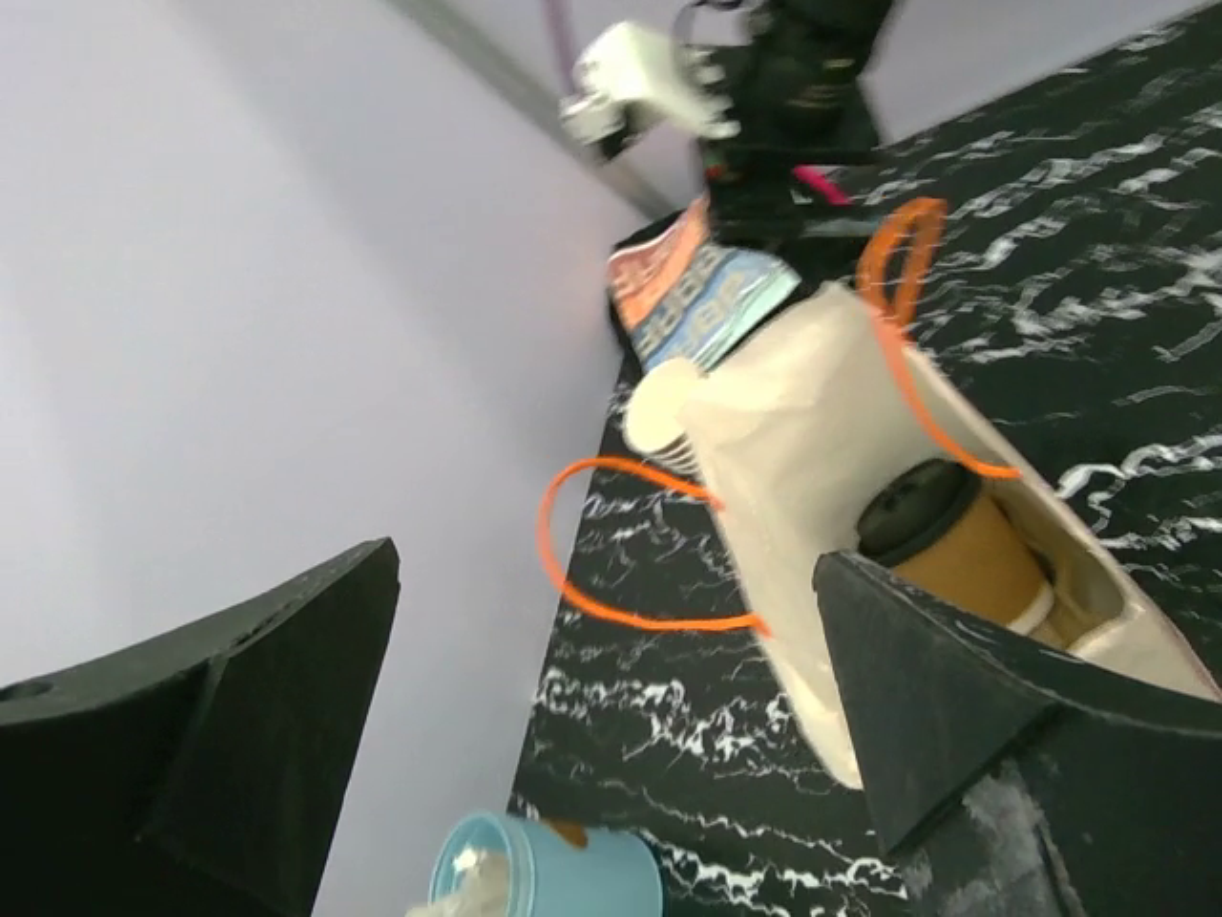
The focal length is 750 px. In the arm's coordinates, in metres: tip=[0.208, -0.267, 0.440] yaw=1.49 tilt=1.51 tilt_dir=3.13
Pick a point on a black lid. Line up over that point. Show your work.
Black lid: at (919, 507)
Spot straight below the gripper: (1168, 831)
Gap right in the image: about -0.040 m
Gap up in the image: about 0.164 m
Image right, in the arm's axes = (cos(yaw), sin(yaw)) = (cos(1.49), sin(1.49)) = (0.081, 0.997)
Image up, in the arm's axes = (-sin(yaw), cos(yaw)) = (-0.997, 0.081)
Move = gap right * image right + gap up * image up = -0.040 * (0.081, 0.997) + 0.164 * (-0.997, 0.081) = (-0.167, -0.027) m
Target = tip + move = (0.208, -0.267) + (-0.167, -0.027) = (0.041, -0.294) m
Length of the move = sqrt((-0.167)^2 + (-0.027)^2) = 0.169 m
Lined up to begin with (within 0.02 m)? 0.169 >= 0.02, so no
